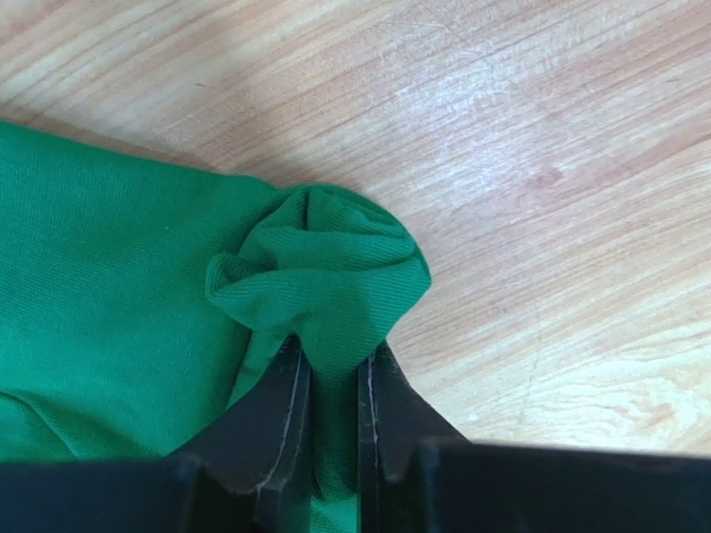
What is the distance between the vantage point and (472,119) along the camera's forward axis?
0.16 m

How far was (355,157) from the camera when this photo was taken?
0.524 feet

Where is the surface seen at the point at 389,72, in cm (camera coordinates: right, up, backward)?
(0.8, 4.9, -15.4)

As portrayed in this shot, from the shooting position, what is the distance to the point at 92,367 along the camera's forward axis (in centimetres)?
16.2

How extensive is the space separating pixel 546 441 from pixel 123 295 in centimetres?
13.9

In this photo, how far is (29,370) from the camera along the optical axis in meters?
0.16

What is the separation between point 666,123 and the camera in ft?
0.54

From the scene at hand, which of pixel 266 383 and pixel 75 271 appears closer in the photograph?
pixel 266 383

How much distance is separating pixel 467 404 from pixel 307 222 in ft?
0.26

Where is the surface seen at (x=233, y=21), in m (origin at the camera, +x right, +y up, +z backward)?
(-0.030, 0.060, -0.147)

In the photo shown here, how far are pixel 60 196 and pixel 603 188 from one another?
0.14 meters

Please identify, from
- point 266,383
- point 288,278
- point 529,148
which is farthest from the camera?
point 529,148

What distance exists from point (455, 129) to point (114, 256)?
0.315 feet

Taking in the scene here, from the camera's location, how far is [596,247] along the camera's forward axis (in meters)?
0.17

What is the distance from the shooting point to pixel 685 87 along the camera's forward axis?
161 mm

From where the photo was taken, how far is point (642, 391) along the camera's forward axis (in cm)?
19.1

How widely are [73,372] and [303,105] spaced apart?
97mm

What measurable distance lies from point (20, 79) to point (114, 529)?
0.15m

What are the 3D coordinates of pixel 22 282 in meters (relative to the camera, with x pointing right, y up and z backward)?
(-0.088, -0.004, -0.153)

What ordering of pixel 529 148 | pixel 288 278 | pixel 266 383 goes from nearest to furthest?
1. pixel 266 383
2. pixel 288 278
3. pixel 529 148

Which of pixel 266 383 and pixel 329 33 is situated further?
pixel 329 33

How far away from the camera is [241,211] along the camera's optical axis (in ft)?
0.51
